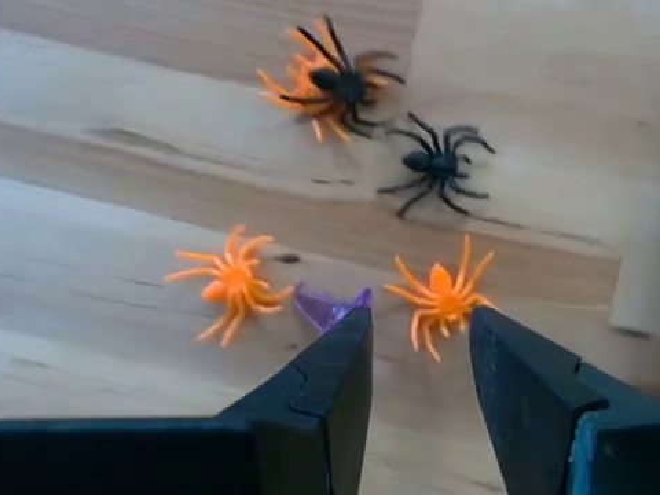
Q: What forward distance along the tool axis separates the fingertips from the black spider at x=435, y=162, in mm? Roughly is fine. Answer in JSON.
A: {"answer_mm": 35}
Q: how far is the black spider at x=435, y=162 off the gripper centerline, left or right, in mm? Roughly is fine. Answer in JSON. Use signs: + is left.
A: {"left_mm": -4}
